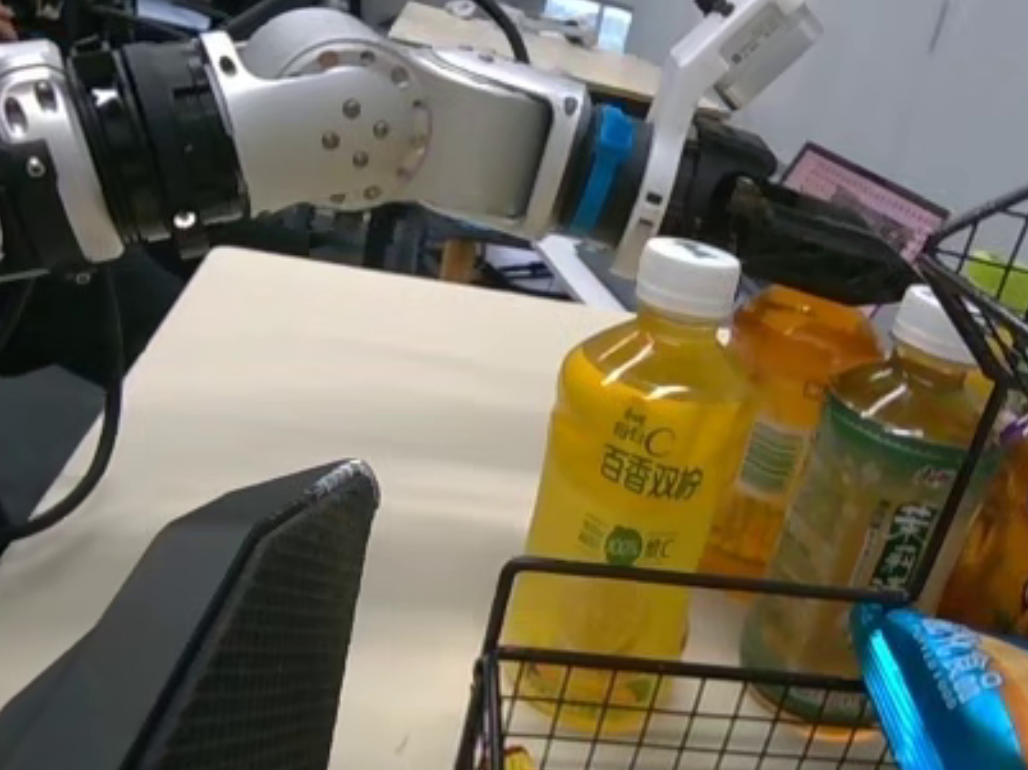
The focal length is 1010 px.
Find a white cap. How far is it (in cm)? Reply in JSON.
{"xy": [684, 277], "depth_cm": 29.8}
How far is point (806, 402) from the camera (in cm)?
38.3
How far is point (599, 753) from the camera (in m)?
0.326
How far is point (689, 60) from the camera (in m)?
0.365
